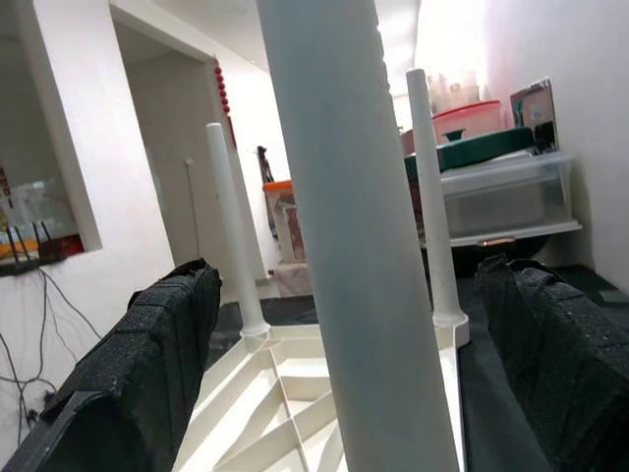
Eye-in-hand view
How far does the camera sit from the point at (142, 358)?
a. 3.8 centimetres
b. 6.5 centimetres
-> b. 6.5 centimetres
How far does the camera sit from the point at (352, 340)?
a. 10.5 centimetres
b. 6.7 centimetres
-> a. 10.5 centimetres
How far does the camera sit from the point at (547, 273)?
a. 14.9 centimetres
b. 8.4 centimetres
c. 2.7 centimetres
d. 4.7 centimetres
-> b. 8.4 centimetres
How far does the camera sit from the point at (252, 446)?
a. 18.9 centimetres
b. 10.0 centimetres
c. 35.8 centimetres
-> c. 35.8 centimetres
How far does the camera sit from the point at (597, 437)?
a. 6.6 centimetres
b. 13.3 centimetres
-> a. 6.6 centimetres
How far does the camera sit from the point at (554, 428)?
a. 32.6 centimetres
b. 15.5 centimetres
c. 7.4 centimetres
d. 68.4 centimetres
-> c. 7.4 centimetres
